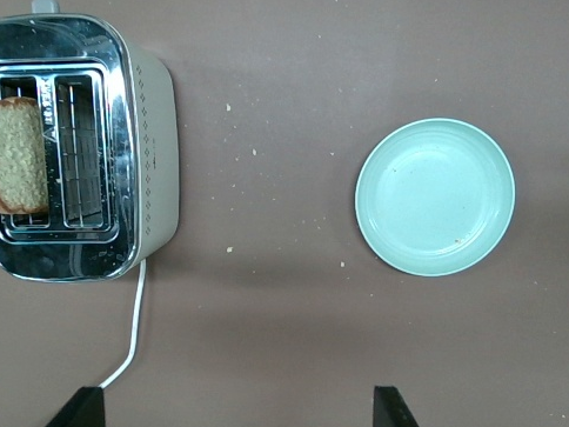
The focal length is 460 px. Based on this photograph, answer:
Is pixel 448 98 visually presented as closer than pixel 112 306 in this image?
Yes

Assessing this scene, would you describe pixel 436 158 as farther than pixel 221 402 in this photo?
No

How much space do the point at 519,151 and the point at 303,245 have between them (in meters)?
0.30

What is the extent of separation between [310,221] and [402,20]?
10.75 inches

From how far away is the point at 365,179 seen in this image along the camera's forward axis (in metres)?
0.58

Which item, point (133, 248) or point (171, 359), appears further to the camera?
point (171, 359)

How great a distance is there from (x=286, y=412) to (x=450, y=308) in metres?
0.27

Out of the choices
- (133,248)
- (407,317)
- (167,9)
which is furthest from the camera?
(407,317)

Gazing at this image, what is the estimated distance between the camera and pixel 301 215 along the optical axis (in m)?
0.60

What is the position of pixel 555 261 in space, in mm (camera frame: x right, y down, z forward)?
(356, 64, 605)

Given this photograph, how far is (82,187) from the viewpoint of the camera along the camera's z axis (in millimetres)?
432

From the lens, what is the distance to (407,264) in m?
0.59

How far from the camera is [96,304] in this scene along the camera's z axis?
2.024ft

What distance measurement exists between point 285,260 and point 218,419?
25.2 centimetres

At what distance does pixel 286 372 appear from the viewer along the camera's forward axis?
62.8cm

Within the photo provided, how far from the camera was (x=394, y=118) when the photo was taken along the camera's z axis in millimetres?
582

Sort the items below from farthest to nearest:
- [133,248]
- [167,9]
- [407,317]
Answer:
[407,317]
[167,9]
[133,248]

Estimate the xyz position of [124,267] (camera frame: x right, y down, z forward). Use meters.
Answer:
(-0.154, 0.052, 0.430)

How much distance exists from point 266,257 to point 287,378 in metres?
0.17

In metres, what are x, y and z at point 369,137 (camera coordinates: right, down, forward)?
(0.108, -0.097, 0.585)

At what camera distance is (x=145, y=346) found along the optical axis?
0.62m

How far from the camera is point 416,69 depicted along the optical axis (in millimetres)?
574

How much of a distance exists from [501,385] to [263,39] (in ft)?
1.84
